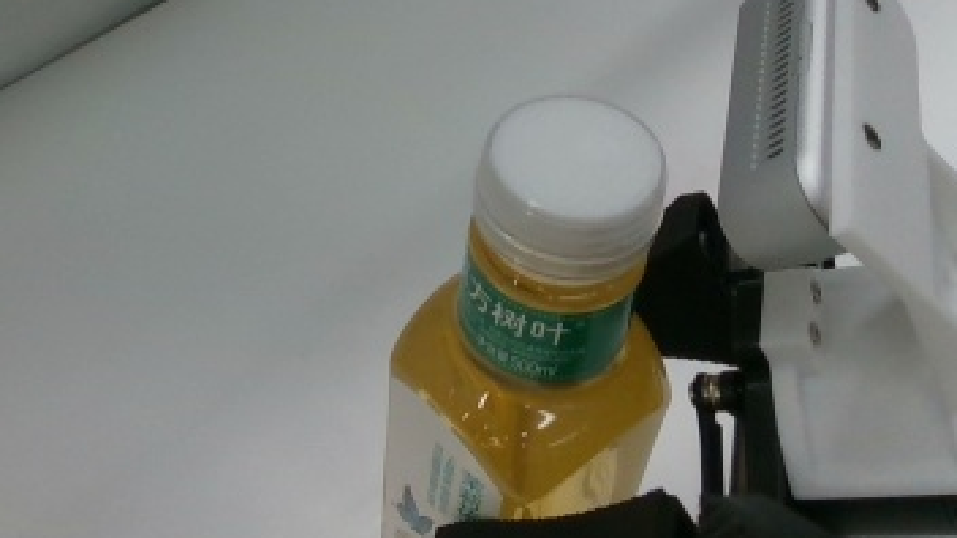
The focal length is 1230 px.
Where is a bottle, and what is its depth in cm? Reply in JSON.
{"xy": [539, 392], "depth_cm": 26.0}
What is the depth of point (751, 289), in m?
0.27
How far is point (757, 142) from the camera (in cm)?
21.8
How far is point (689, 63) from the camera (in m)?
0.51
